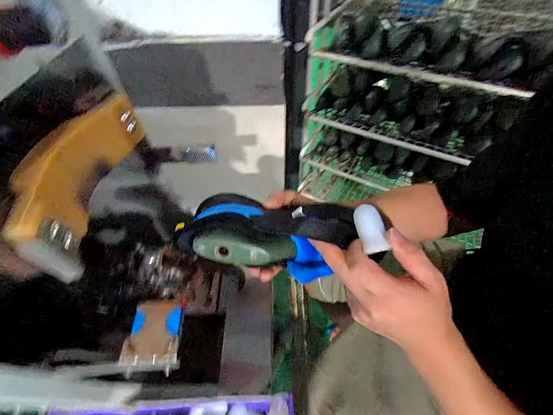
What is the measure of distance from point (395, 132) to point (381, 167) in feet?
0.615

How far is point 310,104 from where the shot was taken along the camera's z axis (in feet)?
3.053

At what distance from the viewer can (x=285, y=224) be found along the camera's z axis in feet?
1.095

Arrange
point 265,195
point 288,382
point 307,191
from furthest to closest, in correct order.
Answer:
point 307,191 > point 265,195 > point 288,382

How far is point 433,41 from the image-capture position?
25.72 inches

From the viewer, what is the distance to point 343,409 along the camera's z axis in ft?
1.387

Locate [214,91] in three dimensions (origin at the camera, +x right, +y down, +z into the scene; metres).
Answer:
(-0.208, -0.394, 0.866)

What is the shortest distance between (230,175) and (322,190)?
47.6 centimetres

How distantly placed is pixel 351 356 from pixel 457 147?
0.693 m

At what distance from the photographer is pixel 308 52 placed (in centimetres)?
75.2

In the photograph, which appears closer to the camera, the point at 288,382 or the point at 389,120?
the point at 288,382

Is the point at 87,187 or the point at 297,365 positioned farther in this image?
the point at 297,365

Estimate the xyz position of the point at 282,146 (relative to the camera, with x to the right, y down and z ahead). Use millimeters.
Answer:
(26, -251, 1053)

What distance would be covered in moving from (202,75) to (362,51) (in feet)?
1.651

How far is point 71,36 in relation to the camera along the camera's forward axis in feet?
0.941

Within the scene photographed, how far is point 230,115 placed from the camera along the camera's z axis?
911mm

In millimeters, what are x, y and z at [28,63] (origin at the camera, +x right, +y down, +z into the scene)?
(-231, -134, 238)

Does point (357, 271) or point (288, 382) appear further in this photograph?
point (288, 382)

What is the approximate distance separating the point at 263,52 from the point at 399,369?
0.814 metres

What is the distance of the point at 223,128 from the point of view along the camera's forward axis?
0.954 metres

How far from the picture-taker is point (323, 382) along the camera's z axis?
45.6 centimetres

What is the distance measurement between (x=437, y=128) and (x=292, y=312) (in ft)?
2.306

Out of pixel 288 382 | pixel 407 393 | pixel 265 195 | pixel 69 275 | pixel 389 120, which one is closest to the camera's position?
pixel 69 275
